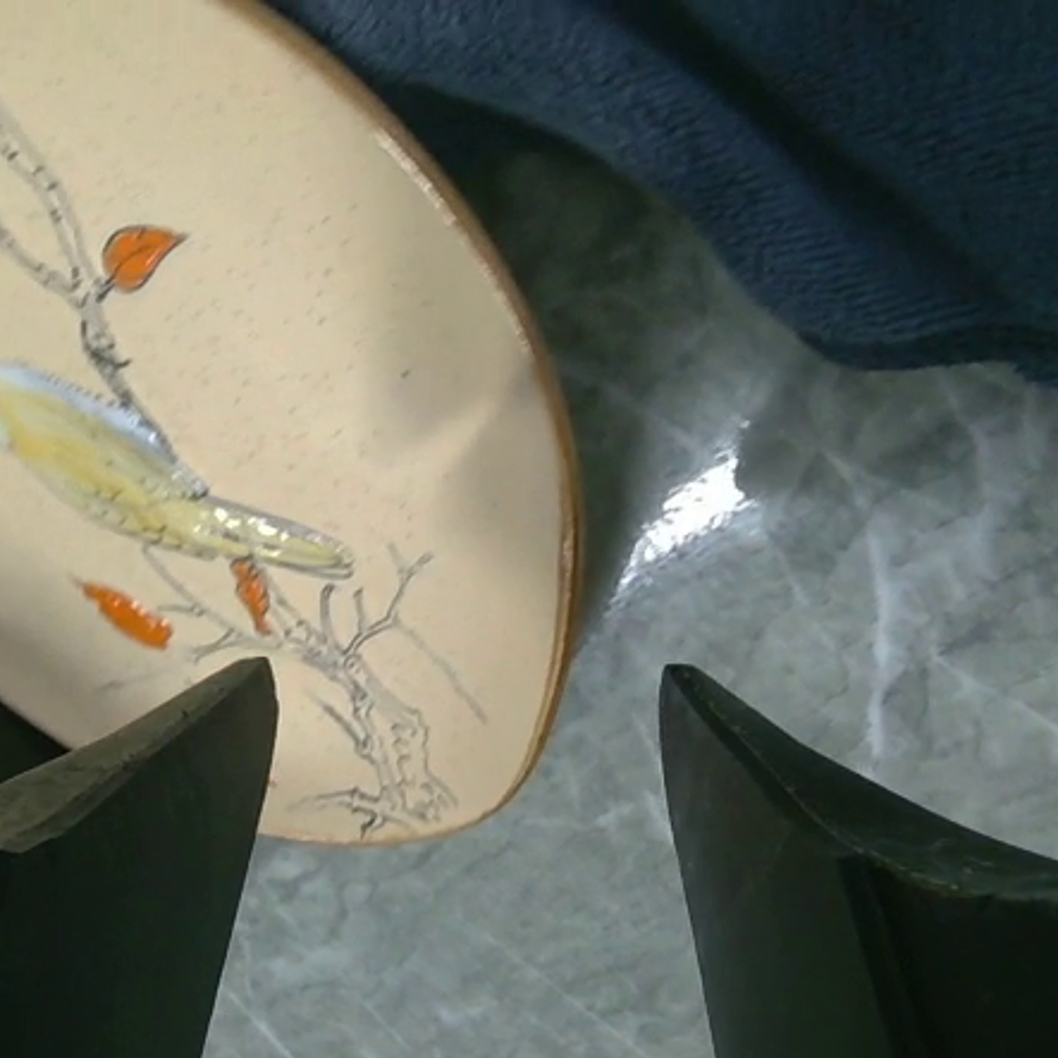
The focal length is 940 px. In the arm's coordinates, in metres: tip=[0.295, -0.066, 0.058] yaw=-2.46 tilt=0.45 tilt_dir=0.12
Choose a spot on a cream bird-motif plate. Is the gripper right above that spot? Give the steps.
Cream bird-motif plate: pixel (113, 333)
Going straight down, the gripper lands at: (511, 609)
Offset right in the picture ≈ -0.086 m
Offset up in the picture ≈ 0.034 m
Picture right, in the arm's axes = (cos(yaw), sin(yaw)) = (cos(-2.46), sin(-2.46)) = (-0.777, -0.630)
Picture up, in the arm's axes = (-sin(yaw), cos(yaw)) = (0.630, -0.777)
Move = offset right × picture right + offset up × picture up = -0.086 × (-0.777, -0.630) + 0.034 × (0.630, -0.777) = (0.088, 0.028) m
Target = tip + move = (0.295, -0.066) + (0.088, 0.028) = (0.383, -0.038) m
Distance to move = √(0.088² + 0.028²) = 0.092 m
Lined up (within 0.02 m)? 0.092 ≥ 0.02, so no
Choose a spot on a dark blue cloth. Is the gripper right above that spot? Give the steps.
Dark blue cloth: pixel (942, 180)
Going straight down, the gripper lands at: (511, 609)
Offset right in the picture ≈ 0.052 m
Offset up in the picture ≈ 0.076 m
Picture right, in the arm's axes = (cos(yaw), sin(yaw)) = (cos(-2.46), sin(-2.46)) = (-0.777, -0.630)
Picture up, in the arm's axes = (-sin(yaw), cos(yaw)) = (0.630, -0.777)
Move = offset right × picture right + offset up × picture up = 0.052 × (-0.777, -0.630) + 0.076 × (0.630, -0.777) = (0.007, -0.092) m
Target = tip + move = (0.295, -0.066) + (0.007, -0.092) = (0.302, -0.158) m
Distance to move = √(0.007² + (-0.092)²) = 0.092 m
Lined up (within 0.02 m)? 0.092 ≥ 0.02, so no
